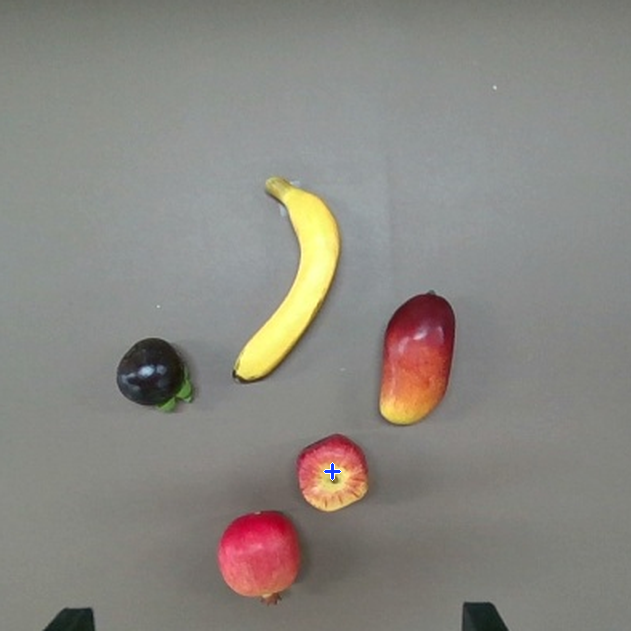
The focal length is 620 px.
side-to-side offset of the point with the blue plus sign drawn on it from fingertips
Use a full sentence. The lateral offset of the point with the blue plus sign drawn on it from the gripper fingertips is 1.9 cm to the right.
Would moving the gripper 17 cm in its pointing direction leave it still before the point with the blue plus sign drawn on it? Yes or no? Yes
